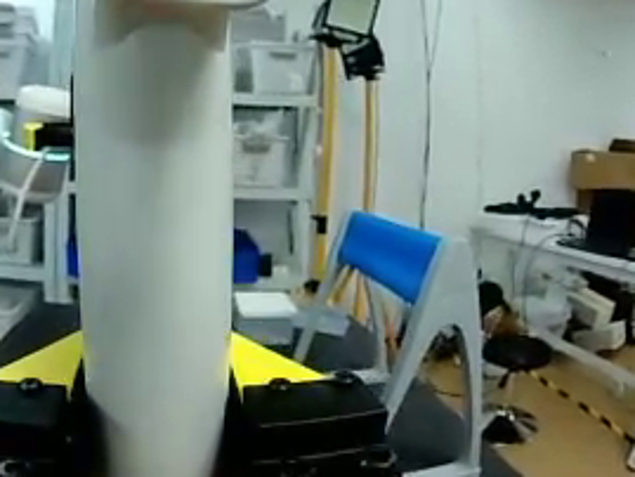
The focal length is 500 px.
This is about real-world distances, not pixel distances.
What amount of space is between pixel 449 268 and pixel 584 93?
3642mm

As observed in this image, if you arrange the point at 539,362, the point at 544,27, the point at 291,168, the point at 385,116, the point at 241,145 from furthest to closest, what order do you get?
the point at 544,27, the point at 385,116, the point at 291,168, the point at 241,145, the point at 539,362

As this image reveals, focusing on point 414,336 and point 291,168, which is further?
point 291,168

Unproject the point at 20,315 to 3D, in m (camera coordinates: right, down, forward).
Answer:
(-1.346, 0.405, 2.011)

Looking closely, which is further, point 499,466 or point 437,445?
point 437,445

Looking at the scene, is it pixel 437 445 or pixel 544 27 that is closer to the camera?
pixel 437 445

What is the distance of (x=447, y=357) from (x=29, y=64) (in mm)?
2788

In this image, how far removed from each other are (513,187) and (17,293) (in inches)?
121.05

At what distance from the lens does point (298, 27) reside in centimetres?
265.4

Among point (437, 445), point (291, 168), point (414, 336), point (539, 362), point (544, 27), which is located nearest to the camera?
point (414, 336)

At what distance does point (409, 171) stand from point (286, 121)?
0.830 m

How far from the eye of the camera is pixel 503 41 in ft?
10.041

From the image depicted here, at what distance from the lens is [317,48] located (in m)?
2.159

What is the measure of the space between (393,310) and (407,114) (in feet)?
3.793

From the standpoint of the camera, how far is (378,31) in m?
2.788

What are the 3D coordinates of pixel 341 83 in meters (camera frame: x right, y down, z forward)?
(0.157, -0.853, 2.727)

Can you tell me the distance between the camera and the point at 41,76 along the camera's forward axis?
83.21 inches

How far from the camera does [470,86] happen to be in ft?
9.909

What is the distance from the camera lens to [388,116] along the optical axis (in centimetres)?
286.2

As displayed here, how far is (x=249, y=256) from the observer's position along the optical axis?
220.1cm

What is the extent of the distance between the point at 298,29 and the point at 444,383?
2089mm

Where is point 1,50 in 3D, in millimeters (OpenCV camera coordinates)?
(-1421, -851, 1823)

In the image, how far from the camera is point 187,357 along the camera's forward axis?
0.072m
